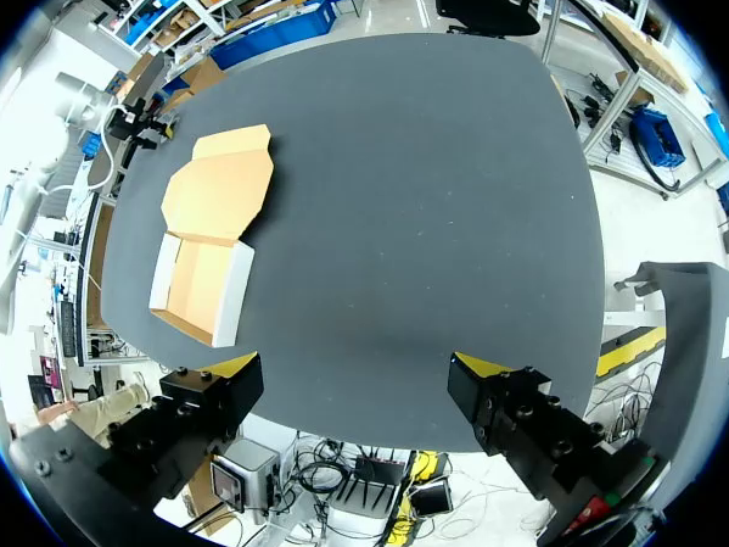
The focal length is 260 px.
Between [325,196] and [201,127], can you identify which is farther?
[201,127]

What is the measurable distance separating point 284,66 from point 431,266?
0.520 meters

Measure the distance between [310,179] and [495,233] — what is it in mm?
246

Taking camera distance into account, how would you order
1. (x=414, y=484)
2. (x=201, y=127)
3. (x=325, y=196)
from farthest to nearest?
(x=414, y=484) > (x=201, y=127) > (x=325, y=196)

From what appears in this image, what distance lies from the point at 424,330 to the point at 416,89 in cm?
34.5

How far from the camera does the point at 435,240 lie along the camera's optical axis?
277 mm

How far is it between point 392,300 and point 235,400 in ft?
0.712

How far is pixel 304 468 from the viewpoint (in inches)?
35.26

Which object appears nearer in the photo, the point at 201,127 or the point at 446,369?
the point at 446,369

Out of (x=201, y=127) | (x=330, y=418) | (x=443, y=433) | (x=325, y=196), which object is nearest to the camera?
(x=443, y=433)

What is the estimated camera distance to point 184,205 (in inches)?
13.38

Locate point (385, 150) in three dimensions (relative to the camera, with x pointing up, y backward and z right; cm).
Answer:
(16.1, -30.8, 2.8)

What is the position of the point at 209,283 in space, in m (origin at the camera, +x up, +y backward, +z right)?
(-0.016, -0.346, -0.239)

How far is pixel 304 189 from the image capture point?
0.328m

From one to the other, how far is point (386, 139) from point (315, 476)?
1284 millimetres

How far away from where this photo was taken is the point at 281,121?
36.5cm

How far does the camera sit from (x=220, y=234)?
0.309 m

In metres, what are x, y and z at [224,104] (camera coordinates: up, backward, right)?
(0.390, -0.430, -0.320)

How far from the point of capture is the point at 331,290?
0.297 metres

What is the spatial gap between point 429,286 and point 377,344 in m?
0.084

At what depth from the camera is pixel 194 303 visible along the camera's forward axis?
1.146 ft

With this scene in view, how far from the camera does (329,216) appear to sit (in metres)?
0.312
